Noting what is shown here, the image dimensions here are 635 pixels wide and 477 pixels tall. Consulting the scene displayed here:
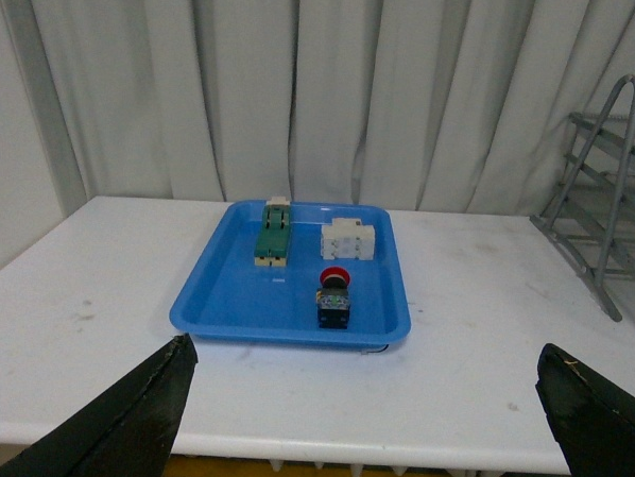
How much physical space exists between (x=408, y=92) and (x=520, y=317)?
35.3cm

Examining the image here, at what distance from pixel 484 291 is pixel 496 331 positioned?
7.9 centimetres

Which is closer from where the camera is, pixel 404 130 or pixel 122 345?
pixel 122 345

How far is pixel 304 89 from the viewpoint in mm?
637

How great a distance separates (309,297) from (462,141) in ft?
1.180

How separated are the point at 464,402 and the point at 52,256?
0.574 meters

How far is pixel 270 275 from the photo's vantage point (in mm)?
570

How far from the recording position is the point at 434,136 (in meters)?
0.679

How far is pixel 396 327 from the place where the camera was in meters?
0.443

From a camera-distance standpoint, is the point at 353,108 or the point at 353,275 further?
the point at 353,108

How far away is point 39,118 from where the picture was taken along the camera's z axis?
0.636 meters

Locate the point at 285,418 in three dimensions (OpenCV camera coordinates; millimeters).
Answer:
(-29, 162, 379)

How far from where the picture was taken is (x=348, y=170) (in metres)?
0.706

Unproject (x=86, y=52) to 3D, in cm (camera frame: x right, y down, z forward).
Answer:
(-34.1, -27.4, 63.1)

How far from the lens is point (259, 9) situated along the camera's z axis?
582 millimetres

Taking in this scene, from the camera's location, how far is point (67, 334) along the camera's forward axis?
46.7 cm

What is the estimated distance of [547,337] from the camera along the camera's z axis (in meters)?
0.479

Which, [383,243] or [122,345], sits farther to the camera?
[383,243]

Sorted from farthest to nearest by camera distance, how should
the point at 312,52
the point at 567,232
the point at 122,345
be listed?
the point at 567,232
the point at 312,52
the point at 122,345

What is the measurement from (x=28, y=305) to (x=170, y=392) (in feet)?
1.737

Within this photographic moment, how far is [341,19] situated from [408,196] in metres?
0.298

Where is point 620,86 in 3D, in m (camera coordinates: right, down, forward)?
(0.387, -0.194, 0.538)

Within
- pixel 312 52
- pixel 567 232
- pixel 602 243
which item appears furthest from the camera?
pixel 567 232
